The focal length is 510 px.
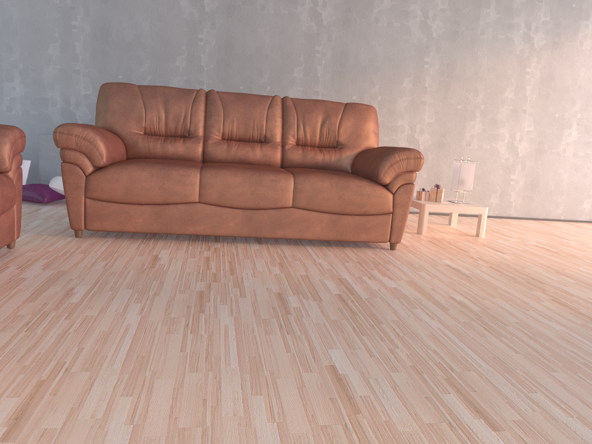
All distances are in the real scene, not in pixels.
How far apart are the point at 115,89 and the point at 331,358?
2767 mm

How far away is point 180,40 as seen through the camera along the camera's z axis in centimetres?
448

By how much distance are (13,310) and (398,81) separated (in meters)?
3.96

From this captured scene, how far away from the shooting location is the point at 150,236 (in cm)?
316

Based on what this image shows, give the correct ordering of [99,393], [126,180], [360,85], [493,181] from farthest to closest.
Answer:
[493,181] > [360,85] > [126,180] > [99,393]

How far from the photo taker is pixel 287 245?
3.21 metres

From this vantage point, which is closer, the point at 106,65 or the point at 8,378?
the point at 8,378

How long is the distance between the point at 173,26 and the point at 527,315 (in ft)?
12.2

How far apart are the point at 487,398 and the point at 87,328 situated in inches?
49.8

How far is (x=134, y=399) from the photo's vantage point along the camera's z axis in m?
1.29

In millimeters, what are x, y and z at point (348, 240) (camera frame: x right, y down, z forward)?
(328, 114, 3210)

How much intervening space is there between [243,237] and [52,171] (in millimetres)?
2071

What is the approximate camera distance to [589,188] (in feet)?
17.5

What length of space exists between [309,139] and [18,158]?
1.93 metres

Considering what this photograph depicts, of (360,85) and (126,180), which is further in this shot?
(360,85)

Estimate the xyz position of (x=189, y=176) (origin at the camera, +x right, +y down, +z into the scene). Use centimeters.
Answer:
(-62, -26, 299)

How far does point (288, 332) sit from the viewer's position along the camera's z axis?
70.6 inches

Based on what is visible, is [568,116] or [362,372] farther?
[568,116]

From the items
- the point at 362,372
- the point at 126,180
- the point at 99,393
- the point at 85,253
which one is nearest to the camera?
the point at 99,393

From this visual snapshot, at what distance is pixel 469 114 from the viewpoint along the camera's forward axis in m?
5.01

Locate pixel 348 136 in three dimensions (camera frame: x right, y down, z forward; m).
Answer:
(0.39, -0.63, 3.80)

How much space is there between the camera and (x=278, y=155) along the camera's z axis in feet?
12.0

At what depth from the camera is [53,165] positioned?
171 inches
